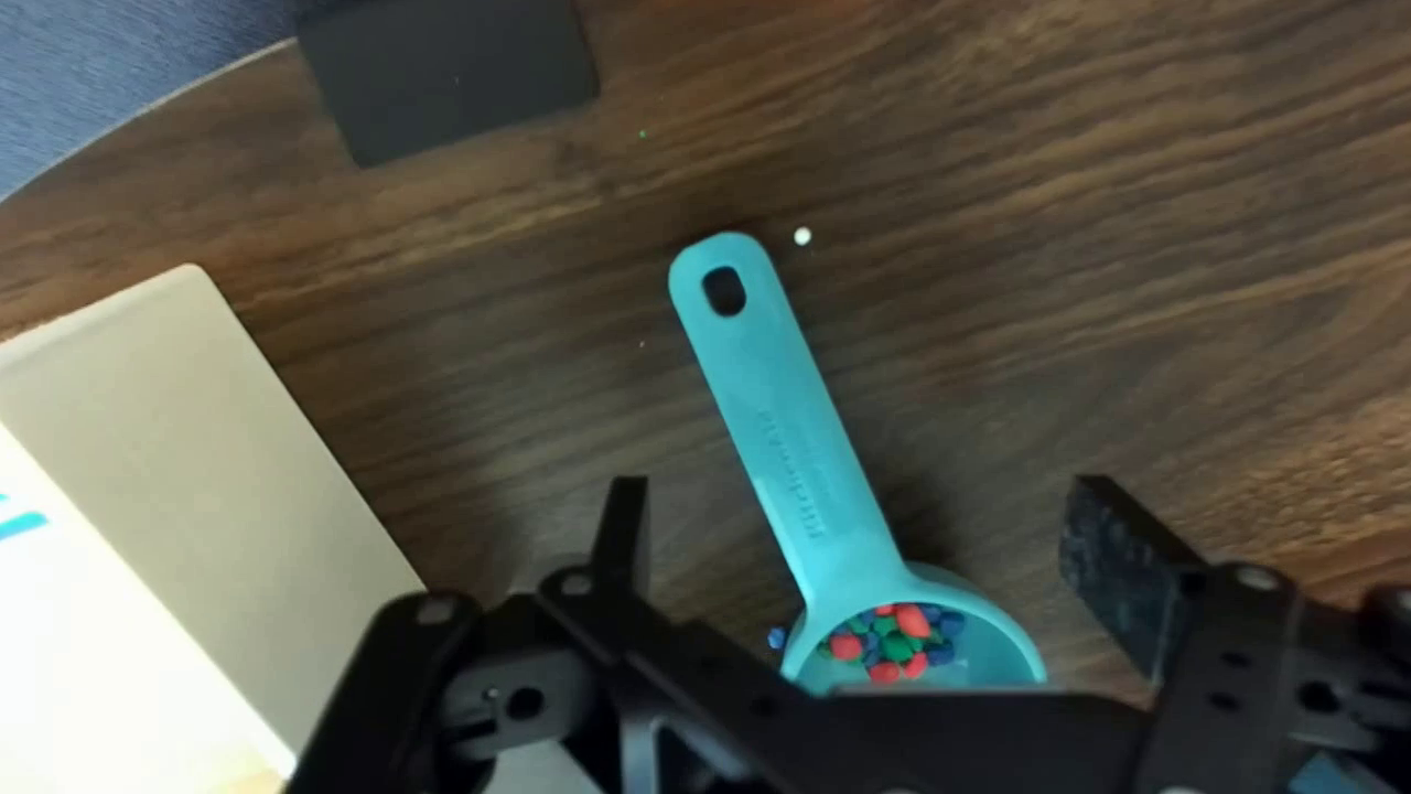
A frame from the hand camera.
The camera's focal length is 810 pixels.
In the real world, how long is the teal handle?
0.078 m
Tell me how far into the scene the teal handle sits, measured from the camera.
0.166 m
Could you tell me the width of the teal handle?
0.022 m
